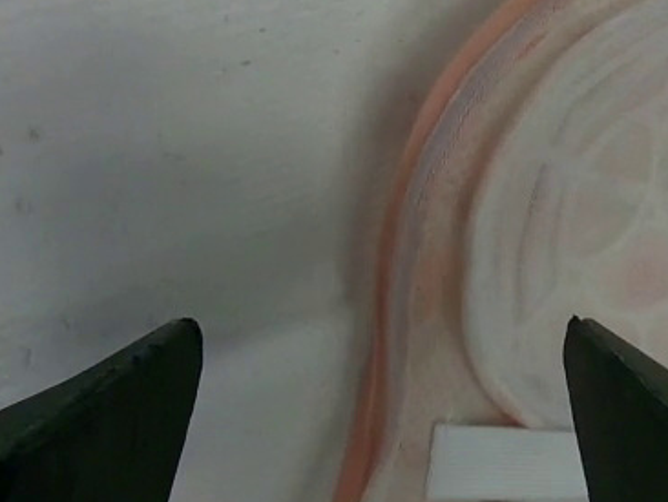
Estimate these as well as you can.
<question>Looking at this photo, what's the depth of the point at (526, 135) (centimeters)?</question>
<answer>18.0cm</answer>
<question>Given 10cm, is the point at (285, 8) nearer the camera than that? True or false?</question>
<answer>false</answer>
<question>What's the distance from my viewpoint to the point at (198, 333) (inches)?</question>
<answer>6.0in</answer>
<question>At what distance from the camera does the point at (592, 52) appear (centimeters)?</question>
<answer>17.2cm</answer>
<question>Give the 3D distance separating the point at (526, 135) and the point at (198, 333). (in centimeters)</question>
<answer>9.4cm</answer>
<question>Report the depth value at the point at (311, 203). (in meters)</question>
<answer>0.190m</answer>
